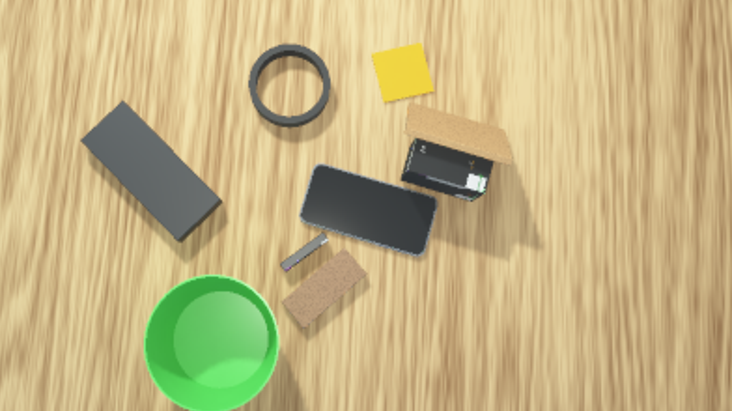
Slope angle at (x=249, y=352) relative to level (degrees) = 0
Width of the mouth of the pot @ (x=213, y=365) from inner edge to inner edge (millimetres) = 129
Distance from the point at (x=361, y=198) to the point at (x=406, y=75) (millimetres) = 152
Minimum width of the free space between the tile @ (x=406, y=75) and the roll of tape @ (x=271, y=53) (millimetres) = 54
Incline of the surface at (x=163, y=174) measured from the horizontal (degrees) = 0
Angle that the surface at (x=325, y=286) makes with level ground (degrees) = 0
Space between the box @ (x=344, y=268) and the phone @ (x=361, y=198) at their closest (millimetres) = 13
